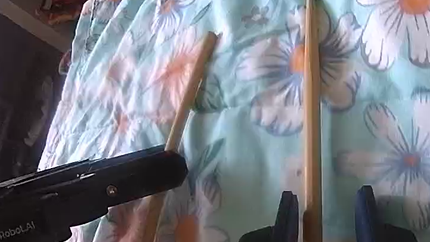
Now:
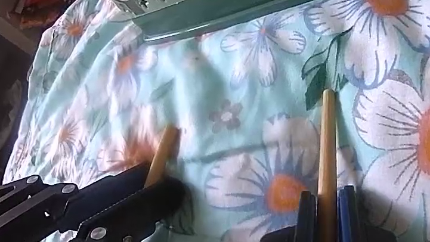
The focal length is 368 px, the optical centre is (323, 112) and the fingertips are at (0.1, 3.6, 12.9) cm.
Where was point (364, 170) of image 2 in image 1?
[362, 27]
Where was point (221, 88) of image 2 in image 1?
out of view
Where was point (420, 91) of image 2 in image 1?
out of view
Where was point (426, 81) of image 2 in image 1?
out of view
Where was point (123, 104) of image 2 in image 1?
[168, 34]
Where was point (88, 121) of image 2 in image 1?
[134, 56]
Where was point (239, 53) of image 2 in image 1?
out of view
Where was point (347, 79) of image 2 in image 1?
out of view
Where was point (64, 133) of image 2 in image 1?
[111, 72]
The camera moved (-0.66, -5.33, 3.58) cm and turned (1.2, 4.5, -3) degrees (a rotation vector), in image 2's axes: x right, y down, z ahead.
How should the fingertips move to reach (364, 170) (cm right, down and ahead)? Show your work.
In image 1: (362, 27)
Lens distortion: small
Corrected for the turn = (362, 27) rotated by (-1.2, -4.5, 3) degrees = (337, 37)
Disparity in y = 37 − 170 = -133 px
Pixels from centre = 37 − 112 = -75 px
Depth = (focal length × move down − pixels from centre × move ahead) ÷ disparity = (368 × (-5.33) − (-75) × 3.58) ÷ (-133) = (-1961.44 − (-268.5)) ÷ (-133) = -1692.94 ÷ (-133) = 12.7 cm
Right of the camera = (x − centre x) × depth ÷ focal length = (364 − 323) × 12.7 ÷ 368 = 1.4 cm
Down from the camera = (y − centre y) × depth ÷ focal length = (170 − 112) × 12.7 ÷ 368 = 2.0 cm
From the fingertips = (right, down, depth) − fingertips = (1.4, 2.0, 12.7) − (0.1, 3.6, 12.9) = (1.3, -1.6, -0.2) cm
Between the fingers? maybe
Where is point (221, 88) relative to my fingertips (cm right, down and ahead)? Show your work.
In image 1: out of view, so can't triangulate
Depth by eye ≈ 16.6 cm
Right of the camera = (x − centre x) × depth ÷ focal length = (221 − 323) × 16.6 ÷ 368 = -4.6 cm
Down from the camera = (y − centre y) × depth ÷ focal length = (88 − 112) × 16.6 ÷ 368 = -1.1 cm
From the fingertips = (right, down, depth) − fingertips = (-4.6, -1.1, 16.6) − (0.1, 3.6, 12.9) = (-4.7, -4.7, 3.7) cm
Between the fingers? no
